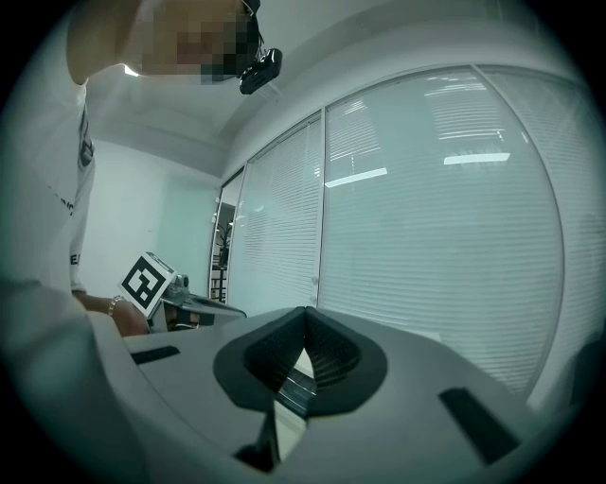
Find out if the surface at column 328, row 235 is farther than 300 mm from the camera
yes
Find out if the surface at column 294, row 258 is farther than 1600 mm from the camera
no
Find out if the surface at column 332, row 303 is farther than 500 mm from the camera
yes
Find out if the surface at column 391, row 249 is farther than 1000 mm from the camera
no
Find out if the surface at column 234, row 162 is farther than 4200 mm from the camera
no
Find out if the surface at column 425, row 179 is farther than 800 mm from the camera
no
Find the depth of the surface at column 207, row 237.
1901 mm
